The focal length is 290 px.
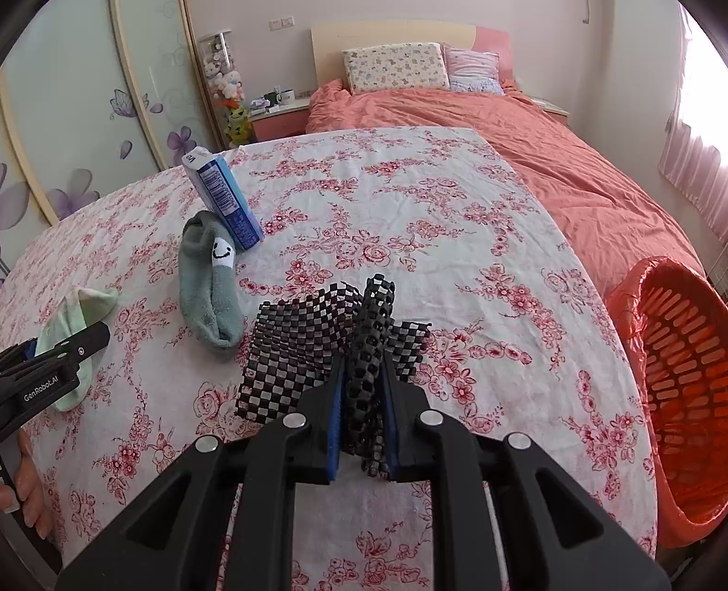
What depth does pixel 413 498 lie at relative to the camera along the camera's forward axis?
0.091 meters

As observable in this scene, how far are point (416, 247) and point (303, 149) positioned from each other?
0.213 meters

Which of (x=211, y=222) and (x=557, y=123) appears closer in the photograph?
(x=211, y=222)

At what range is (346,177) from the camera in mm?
243

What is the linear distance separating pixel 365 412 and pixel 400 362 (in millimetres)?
38

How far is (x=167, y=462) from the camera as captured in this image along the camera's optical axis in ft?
0.324

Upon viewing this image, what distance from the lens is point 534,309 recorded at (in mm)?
141

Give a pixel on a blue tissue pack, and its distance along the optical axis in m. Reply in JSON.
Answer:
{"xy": [224, 200], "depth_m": 0.156}

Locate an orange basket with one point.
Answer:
(682, 392)

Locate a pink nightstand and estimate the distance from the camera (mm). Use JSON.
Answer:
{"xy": [280, 116], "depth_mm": 1510}

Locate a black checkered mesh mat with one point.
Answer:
(313, 350)

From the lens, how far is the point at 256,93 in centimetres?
162.4

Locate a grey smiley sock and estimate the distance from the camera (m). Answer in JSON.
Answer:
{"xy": [210, 284], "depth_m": 0.141}

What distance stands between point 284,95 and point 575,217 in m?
1.895

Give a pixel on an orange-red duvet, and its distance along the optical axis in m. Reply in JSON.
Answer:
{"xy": [528, 144], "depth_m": 0.913}

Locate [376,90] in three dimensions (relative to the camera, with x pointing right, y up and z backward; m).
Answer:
(0.081, 1.264, -1.449)

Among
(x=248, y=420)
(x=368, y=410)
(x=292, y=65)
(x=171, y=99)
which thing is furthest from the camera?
(x=292, y=65)

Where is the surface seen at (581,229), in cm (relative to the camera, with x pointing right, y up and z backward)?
(52.3, 15.8, -53.4)

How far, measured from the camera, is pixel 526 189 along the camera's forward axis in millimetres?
221

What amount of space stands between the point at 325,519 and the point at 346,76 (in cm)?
212.7

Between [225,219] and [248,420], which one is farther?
[225,219]

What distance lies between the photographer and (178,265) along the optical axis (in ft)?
0.492

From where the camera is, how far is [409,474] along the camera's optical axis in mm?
62
